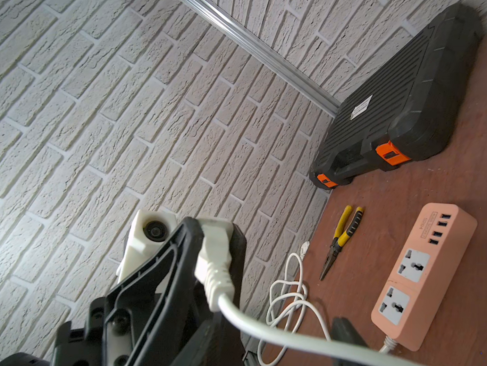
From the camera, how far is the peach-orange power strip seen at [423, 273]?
Looks like 0.261 meters.
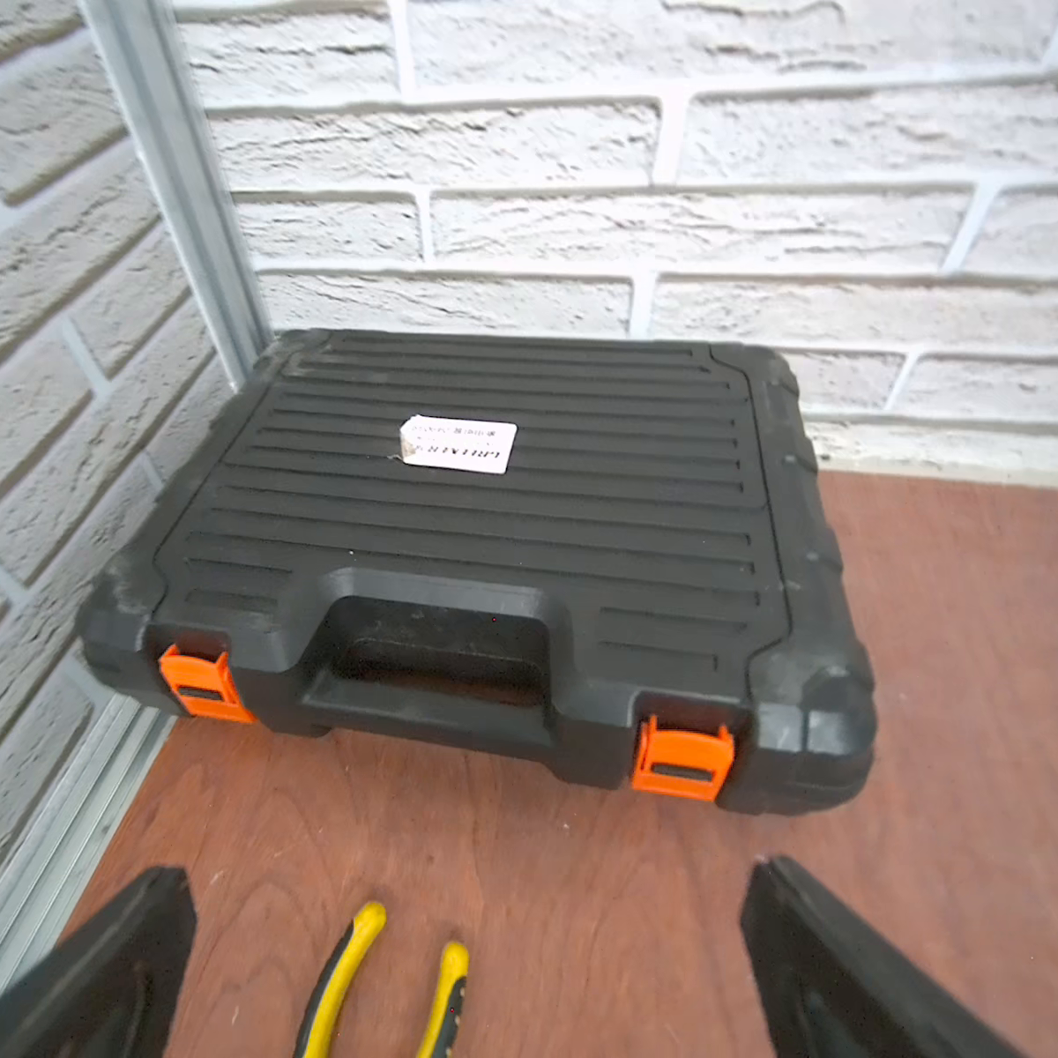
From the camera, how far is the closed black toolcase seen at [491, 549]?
Looks like 0.289 meters.
